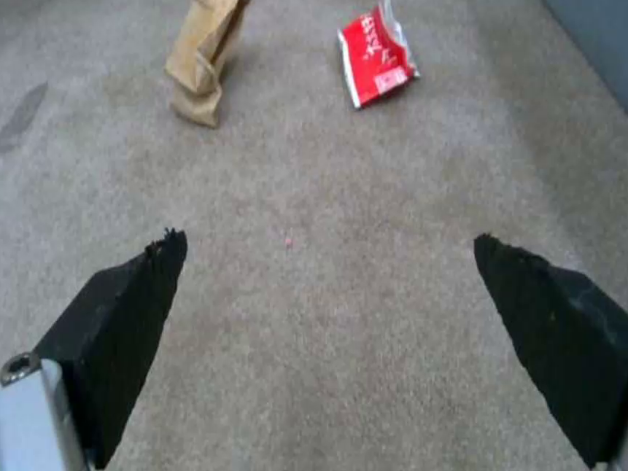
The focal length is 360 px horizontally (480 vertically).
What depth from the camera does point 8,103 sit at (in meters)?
0.53

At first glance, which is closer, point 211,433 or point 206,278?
point 211,433

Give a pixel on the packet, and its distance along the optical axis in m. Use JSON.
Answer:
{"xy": [377, 52], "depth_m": 0.508}

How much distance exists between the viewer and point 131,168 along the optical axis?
427 millimetres

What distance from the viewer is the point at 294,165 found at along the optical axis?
16.41 inches

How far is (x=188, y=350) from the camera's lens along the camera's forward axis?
29.2 cm

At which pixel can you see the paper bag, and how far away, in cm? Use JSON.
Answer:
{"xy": [206, 52], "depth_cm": 44.7}

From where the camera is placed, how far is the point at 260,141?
444mm

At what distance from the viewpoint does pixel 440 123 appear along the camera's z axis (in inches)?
17.68

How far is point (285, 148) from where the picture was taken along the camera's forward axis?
1.426ft

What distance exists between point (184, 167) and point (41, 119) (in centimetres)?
25.9

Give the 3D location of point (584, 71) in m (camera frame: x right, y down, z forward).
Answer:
(0.369, -0.168, 0.497)

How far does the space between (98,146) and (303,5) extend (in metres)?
0.41

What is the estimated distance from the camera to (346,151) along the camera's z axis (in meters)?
0.43

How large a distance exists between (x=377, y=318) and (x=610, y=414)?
229 mm

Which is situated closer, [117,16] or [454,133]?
[454,133]

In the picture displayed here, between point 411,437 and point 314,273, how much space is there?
0.13 metres

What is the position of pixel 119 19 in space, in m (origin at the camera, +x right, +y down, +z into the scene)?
(-0.377, -0.315, 0.679)

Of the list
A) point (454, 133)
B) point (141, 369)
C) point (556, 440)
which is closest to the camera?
point (141, 369)
